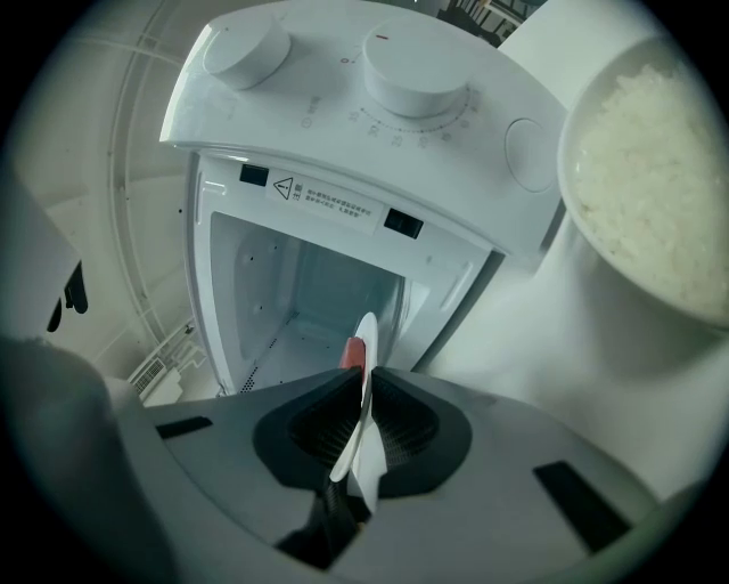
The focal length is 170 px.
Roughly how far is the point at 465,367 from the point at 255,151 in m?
0.189

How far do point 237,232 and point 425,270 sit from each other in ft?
0.548

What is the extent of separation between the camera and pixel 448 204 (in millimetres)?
64

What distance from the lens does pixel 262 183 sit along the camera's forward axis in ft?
0.291

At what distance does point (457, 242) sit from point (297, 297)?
0.388 m

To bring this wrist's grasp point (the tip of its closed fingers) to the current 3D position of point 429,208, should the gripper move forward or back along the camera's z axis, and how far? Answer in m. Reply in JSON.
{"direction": "back", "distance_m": 0.035}

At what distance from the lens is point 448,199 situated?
63 mm

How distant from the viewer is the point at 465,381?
0.361 ft

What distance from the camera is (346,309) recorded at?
1.376 ft

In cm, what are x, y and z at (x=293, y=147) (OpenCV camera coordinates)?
(-3.1, -5.8, 5.7)

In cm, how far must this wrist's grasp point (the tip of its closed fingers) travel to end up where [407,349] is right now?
5.4

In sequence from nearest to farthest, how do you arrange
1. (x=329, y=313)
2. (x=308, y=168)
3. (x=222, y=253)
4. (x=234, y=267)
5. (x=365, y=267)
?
(x=308, y=168) → (x=222, y=253) → (x=234, y=267) → (x=365, y=267) → (x=329, y=313)

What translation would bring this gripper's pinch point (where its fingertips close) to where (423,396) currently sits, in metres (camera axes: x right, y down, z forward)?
(0.032, -0.002, -0.037)

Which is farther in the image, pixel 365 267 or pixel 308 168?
pixel 365 267

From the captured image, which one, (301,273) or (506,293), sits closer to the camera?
(506,293)

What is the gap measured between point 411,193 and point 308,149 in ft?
0.152

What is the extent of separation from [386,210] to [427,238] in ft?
0.100

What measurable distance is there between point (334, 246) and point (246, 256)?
0.146m

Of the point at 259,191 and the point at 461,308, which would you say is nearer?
the point at 259,191

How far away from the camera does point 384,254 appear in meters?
0.107

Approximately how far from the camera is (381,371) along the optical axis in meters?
0.099

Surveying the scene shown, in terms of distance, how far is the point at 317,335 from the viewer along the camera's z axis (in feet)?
1.357

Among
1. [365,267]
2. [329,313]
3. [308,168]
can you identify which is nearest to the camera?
[308,168]

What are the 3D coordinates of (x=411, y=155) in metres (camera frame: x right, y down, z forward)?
(0.017, -0.050, 0.056)

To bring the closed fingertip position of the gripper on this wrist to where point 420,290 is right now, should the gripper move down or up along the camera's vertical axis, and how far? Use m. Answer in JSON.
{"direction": "up", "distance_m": 0.050}

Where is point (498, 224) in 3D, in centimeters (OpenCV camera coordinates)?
(6.0, -2.8, 6.5)

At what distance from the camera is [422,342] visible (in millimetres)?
138
